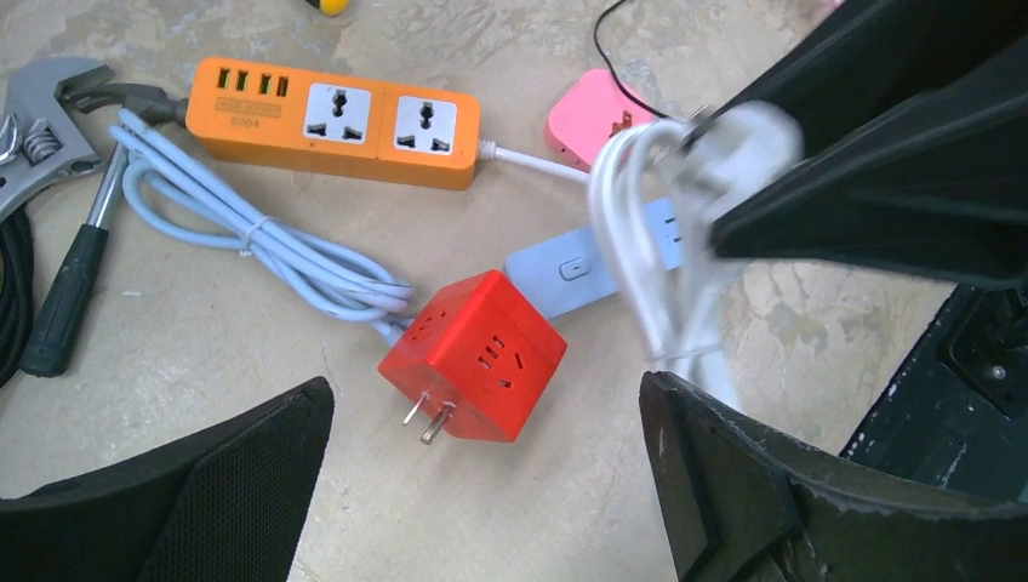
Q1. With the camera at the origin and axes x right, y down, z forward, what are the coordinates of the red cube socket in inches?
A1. (-0.9, 1.1, 9.1)

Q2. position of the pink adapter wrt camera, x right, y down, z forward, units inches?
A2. (1.9, -4.7, 13.3)

